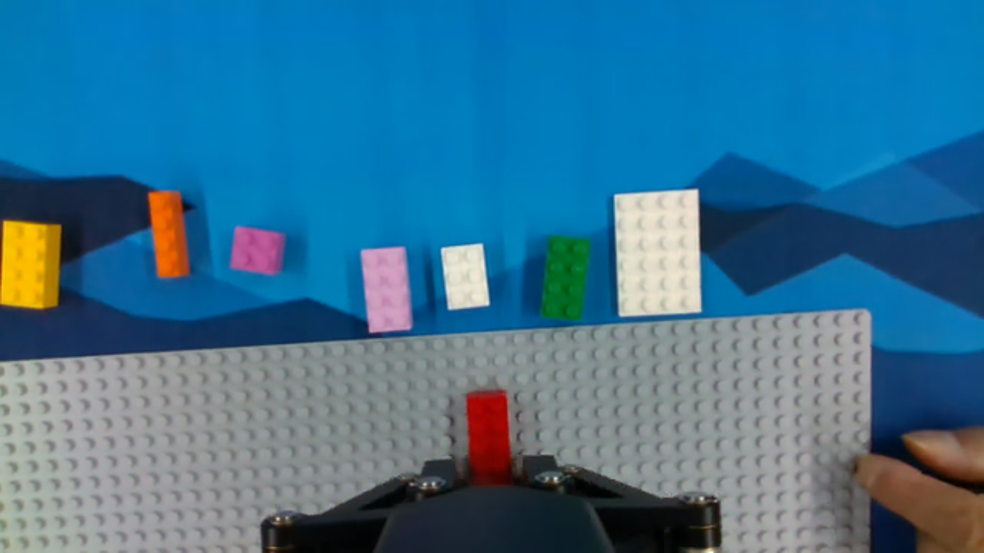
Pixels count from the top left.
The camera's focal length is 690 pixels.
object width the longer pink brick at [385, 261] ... 1.7 centimetres
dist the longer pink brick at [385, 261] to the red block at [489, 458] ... 8.4 centimetres
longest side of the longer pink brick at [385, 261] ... 3.2 centimetres
